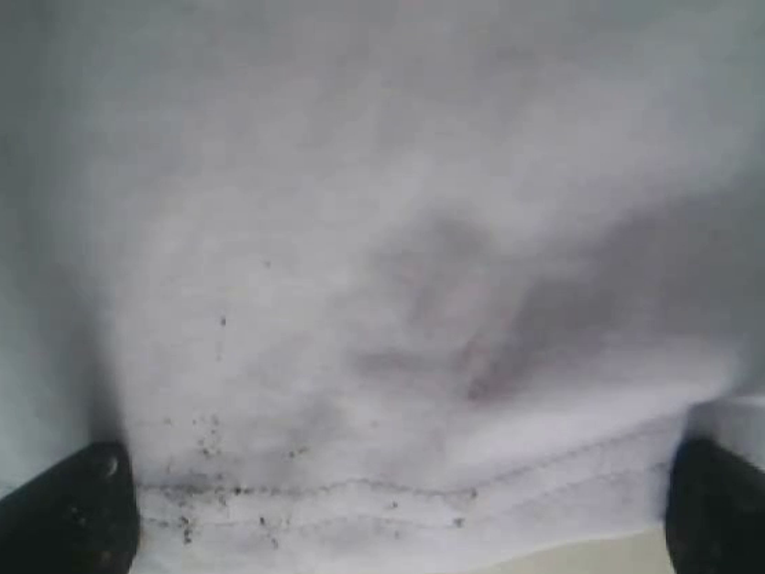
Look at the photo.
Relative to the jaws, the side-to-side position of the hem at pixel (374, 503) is 6 mm to the left.
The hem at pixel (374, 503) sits 117 mm from the camera.
